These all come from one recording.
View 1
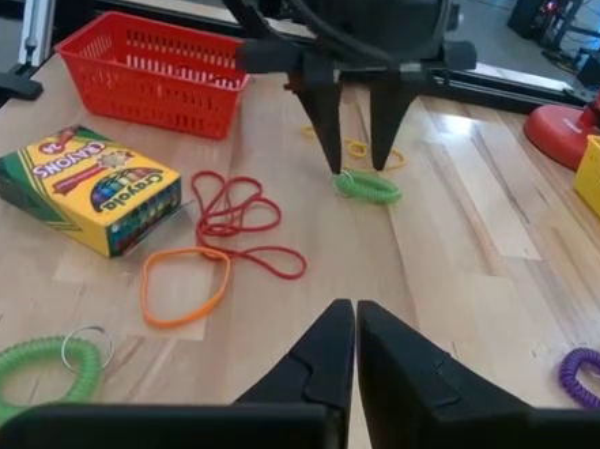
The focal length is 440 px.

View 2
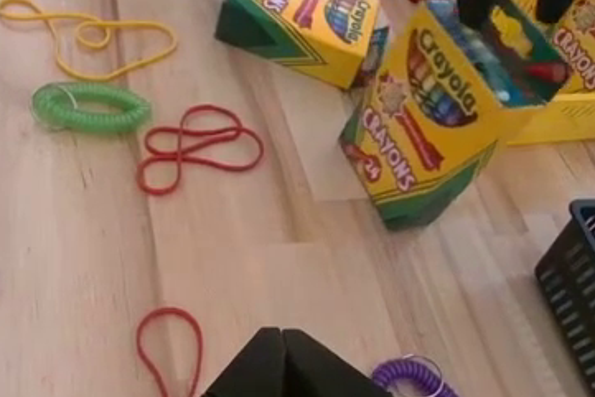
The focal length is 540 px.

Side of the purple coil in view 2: right.
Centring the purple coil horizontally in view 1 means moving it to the left.
